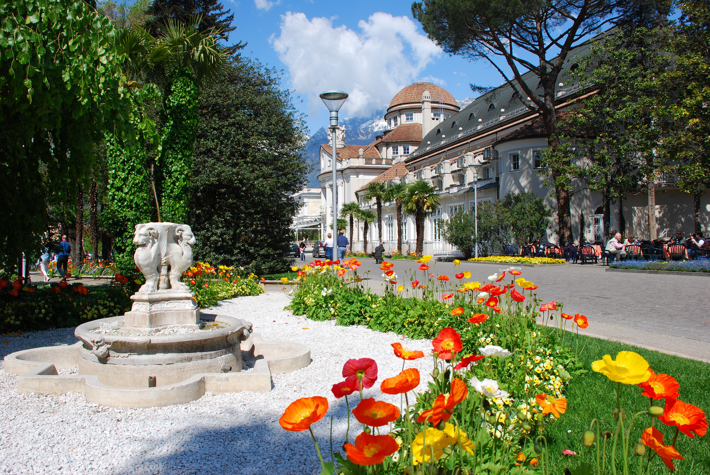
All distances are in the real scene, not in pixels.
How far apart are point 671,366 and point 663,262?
14.8 metres

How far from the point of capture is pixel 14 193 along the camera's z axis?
7328 mm

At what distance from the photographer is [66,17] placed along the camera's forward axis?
203 inches

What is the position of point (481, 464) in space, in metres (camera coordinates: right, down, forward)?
(0.56, 1.01, 2.08)

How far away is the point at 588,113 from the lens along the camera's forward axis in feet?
74.8

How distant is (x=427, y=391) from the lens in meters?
3.21

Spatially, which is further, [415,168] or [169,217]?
[415,168]

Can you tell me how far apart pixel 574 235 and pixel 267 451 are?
28.0 m

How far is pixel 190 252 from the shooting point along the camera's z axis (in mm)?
5656

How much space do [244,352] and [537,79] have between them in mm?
33654

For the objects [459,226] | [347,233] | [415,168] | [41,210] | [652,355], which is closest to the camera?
[652,355]

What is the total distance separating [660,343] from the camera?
5.76 meters

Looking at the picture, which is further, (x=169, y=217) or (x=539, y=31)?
(x=539, y=31)

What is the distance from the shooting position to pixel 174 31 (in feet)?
35.7

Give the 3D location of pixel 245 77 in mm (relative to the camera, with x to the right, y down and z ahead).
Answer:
(-4255, -6229, 18172)

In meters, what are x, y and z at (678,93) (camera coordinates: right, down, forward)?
(13.80, -6.17, 19.97)

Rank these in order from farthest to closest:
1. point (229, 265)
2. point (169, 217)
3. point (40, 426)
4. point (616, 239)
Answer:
point (616, 239) > point (229, 265) > point (169, 217) > point (40, 426)

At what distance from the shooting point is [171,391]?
13.6 feet

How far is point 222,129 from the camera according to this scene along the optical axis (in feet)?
51.6

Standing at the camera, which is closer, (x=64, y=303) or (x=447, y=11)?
(x=64, y=303)

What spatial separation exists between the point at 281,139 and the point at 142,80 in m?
6.04

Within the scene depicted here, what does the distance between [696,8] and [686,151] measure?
18.0 ft

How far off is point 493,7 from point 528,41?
3.23 m
